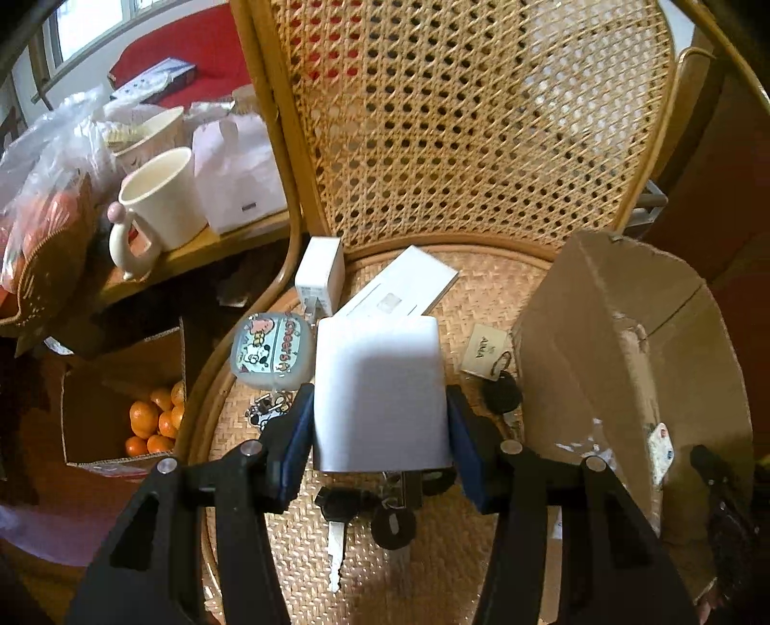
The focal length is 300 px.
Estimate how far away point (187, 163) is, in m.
0.228
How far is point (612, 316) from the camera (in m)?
0.110
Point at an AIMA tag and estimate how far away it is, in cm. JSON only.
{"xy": [487, 341], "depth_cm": 22.2}
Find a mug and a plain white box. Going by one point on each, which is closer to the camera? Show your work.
Mug: at (159, 200), depth ≈ 21.8 cm
Plain white box: at (380, 391), depth ≈ 10.7 cm
Compare the depths: 10.7 < 21.8
Answer: plain white box
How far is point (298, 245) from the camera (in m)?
0.242
